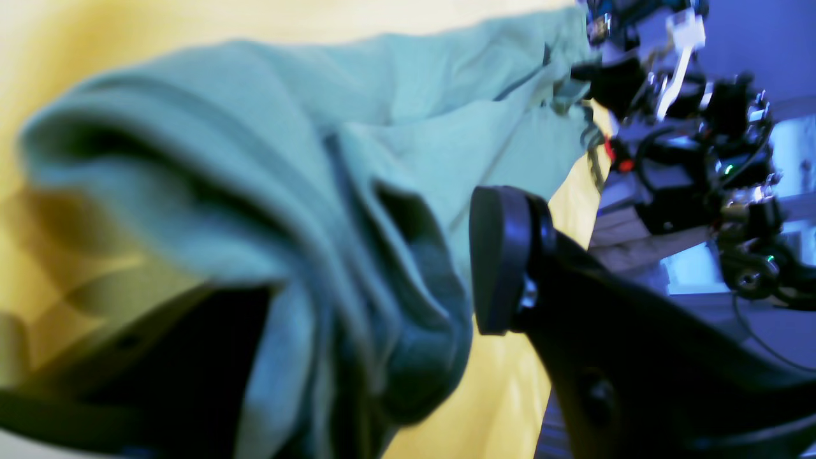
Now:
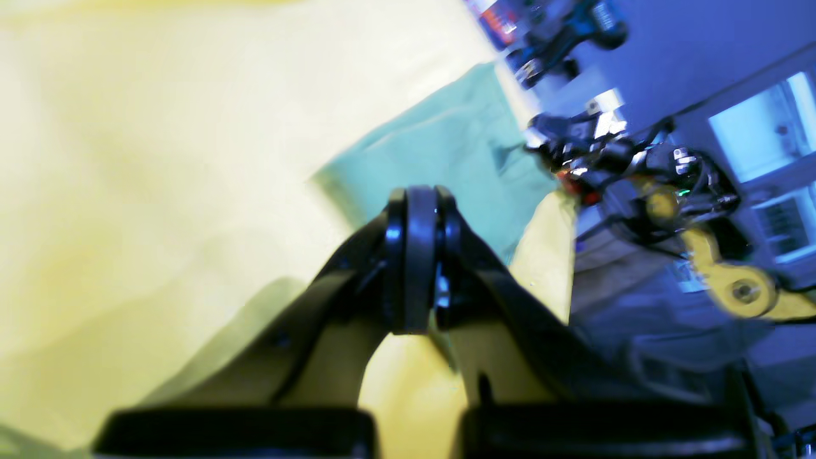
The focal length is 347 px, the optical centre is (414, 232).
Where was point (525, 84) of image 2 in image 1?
[591, 40]
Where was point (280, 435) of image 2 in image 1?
on the gripper
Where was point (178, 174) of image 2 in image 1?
out of view
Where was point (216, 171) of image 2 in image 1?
out of view
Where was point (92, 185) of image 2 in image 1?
out of view
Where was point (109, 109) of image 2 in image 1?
out of view
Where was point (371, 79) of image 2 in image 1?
out of view
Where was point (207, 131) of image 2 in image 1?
out of view
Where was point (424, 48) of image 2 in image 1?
out of view
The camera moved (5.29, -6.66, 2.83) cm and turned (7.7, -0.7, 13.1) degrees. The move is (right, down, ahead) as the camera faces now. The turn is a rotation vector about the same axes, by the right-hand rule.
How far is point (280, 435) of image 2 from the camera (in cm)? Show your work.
Match in image 1: it moves with the camera, so can't triangulate
Depth ≈ 3.8 cm
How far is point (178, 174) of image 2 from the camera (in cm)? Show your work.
Match in image 1: out of view, so can't triangulate
Depth ≈ 14.8 cm
